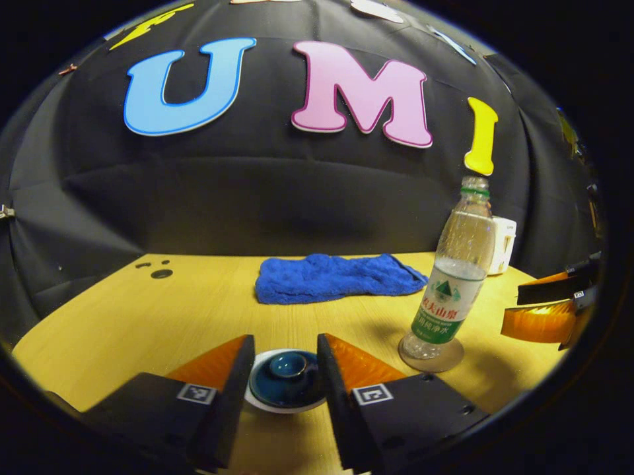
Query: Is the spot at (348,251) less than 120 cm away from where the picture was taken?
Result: yes
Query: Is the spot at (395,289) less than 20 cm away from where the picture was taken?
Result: no
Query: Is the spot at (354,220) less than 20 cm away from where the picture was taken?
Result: no
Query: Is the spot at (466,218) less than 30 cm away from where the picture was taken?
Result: yes
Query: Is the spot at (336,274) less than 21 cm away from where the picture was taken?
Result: no
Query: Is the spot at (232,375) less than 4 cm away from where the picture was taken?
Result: no
